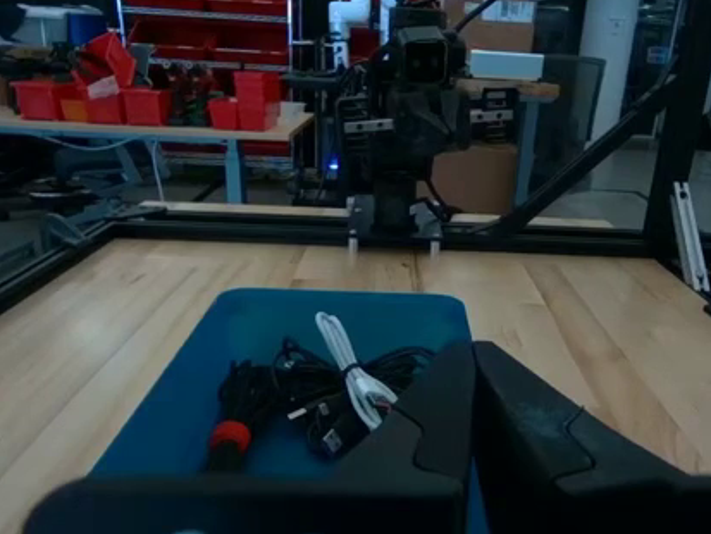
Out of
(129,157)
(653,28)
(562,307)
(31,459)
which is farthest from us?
(653,28)

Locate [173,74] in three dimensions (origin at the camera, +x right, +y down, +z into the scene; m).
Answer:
(-0.745, -0.795, 2.430)

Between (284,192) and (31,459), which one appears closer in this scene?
(31,459)

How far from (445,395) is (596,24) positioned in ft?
16.432

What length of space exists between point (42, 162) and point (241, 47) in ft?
4.983

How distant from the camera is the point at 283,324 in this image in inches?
17.20

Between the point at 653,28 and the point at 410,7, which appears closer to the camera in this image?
the point at 410,7

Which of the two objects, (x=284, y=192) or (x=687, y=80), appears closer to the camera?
(x=687, y=80)

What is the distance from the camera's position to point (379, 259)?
719 millimetres

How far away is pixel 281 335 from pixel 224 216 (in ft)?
1.413

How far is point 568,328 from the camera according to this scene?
1.772 ft

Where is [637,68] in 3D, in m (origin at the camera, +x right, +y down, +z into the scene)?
(2.376, -1.682, 4.443)

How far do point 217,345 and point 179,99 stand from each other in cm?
213.7

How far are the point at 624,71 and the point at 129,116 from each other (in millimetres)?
3731

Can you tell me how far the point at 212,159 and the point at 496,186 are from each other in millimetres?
2344

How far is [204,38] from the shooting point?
4145mm

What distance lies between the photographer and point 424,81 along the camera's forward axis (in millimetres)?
553

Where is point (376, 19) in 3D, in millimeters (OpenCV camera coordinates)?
(94, -1054, 2398)

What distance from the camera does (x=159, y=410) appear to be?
1.061ft

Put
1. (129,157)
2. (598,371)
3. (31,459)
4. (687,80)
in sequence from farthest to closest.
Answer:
1. (129,157)
2. (687,80)
3. (598,371)
4. (31,459)

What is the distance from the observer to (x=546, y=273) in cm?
68.2

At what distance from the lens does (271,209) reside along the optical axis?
2.977 ft

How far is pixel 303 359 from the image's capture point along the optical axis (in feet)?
1.367
